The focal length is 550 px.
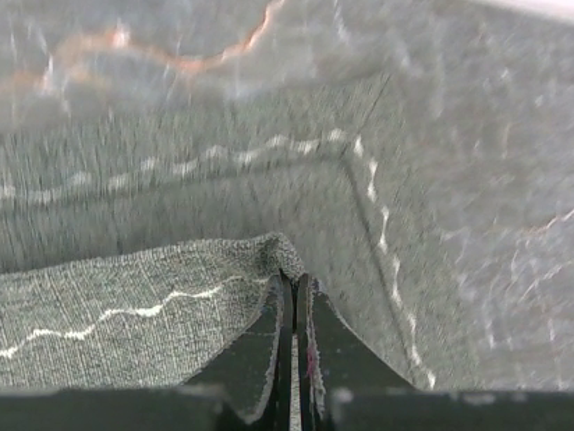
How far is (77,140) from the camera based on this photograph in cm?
18.1

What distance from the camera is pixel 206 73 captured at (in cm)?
19.1

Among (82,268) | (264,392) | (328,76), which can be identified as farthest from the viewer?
(328,76)

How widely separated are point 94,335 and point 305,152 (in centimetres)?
9.4

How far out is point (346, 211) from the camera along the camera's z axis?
0.198 metres

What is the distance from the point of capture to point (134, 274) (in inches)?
6.85

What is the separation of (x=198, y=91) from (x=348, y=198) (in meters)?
0.065

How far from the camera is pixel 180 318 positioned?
0.178m

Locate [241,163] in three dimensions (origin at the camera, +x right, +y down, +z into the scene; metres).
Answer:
(-0.016, -0.018, 0.191)

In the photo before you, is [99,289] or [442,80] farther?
[442,80]

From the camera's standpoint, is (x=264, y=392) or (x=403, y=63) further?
(x=403, y=63)

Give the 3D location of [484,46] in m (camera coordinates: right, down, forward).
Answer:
(0.079, -0.068, 0.215)

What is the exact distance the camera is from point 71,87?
182 millimetres

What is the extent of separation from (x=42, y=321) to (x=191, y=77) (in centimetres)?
9.3

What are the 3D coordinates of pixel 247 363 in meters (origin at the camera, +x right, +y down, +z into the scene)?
(-0.006, 0.024, 0.089)

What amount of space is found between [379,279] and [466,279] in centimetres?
3.5

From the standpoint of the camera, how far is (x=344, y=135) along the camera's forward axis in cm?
20.0

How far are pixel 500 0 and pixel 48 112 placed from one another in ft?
0.585

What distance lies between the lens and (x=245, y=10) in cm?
19.6

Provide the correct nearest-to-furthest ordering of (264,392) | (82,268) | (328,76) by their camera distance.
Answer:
(264,392) < (82,268) < (328,76)

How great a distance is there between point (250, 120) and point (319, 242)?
0.163 feet

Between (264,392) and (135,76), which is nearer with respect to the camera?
(264,392)

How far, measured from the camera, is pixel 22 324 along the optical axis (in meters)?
0.170
